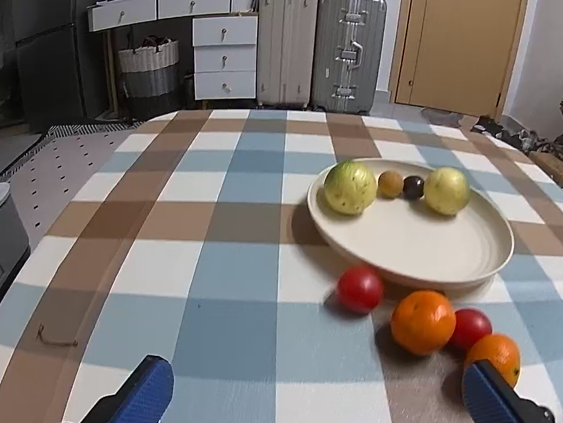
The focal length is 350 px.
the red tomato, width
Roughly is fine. Approximately 3 centimetres.
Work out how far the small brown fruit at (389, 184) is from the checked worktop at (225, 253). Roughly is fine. Approximately 18 centimetres.
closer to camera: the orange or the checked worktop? The orange.
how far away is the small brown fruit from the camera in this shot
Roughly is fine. Approximately 35 centimetres.
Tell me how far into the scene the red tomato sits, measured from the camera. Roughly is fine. Approximately 23 centimetres.
